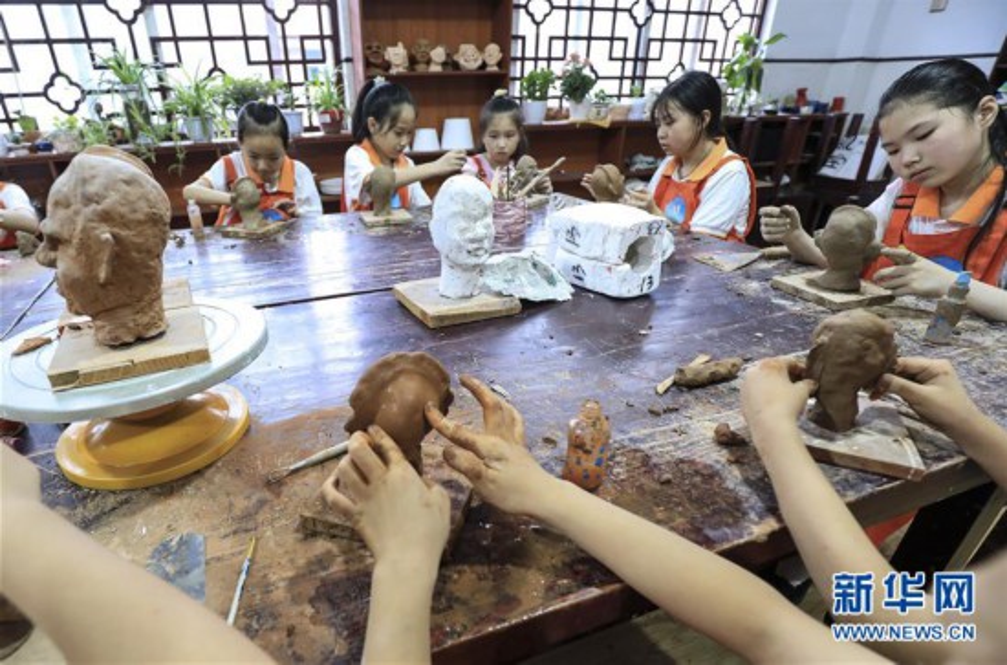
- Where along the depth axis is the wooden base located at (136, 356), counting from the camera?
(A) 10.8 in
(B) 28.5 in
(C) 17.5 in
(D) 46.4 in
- B
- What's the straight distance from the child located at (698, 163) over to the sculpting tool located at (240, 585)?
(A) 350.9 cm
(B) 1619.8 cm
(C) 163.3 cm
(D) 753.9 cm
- C
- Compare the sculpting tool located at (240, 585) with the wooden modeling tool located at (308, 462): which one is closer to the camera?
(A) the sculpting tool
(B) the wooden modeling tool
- A
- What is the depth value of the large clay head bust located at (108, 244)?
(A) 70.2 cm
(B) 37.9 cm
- A
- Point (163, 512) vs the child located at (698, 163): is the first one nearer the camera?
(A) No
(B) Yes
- B
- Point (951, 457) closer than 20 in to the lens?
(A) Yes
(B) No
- B
